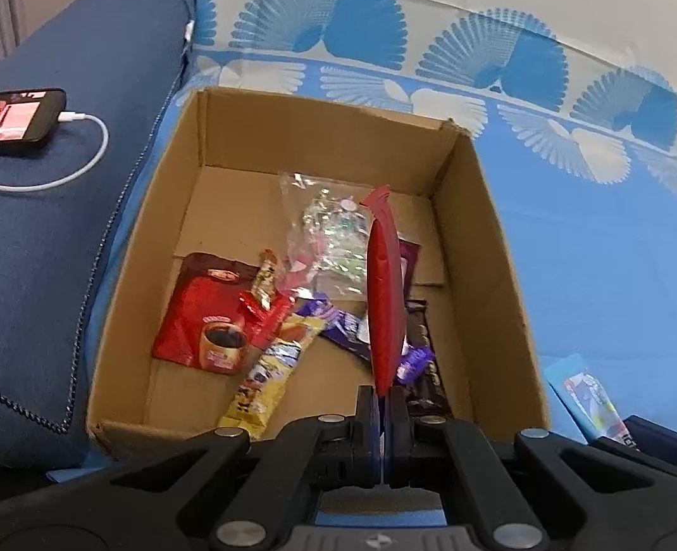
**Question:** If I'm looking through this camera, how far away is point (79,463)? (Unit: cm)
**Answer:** Roughly 30.2 centimetres

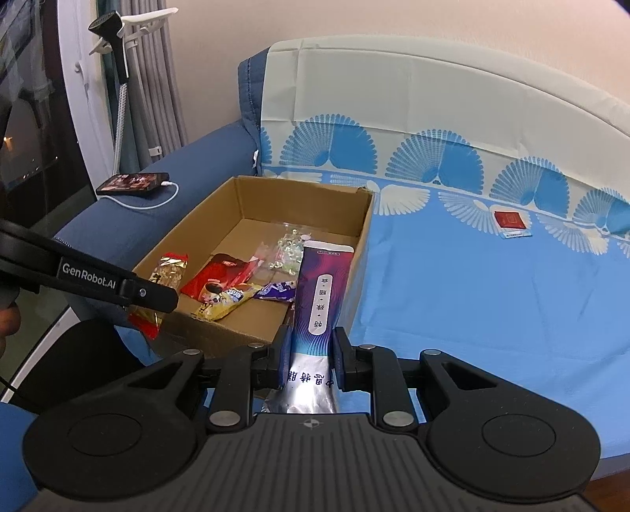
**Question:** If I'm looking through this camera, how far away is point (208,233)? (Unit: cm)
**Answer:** Roughly 52.3 centimetres

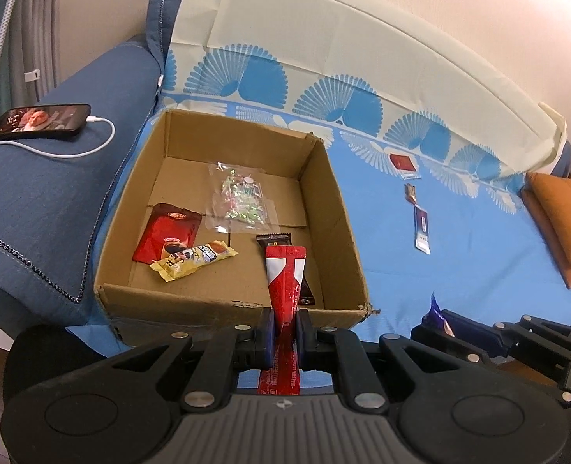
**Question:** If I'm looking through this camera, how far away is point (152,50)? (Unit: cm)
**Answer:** Roughly 56.2 centimetres

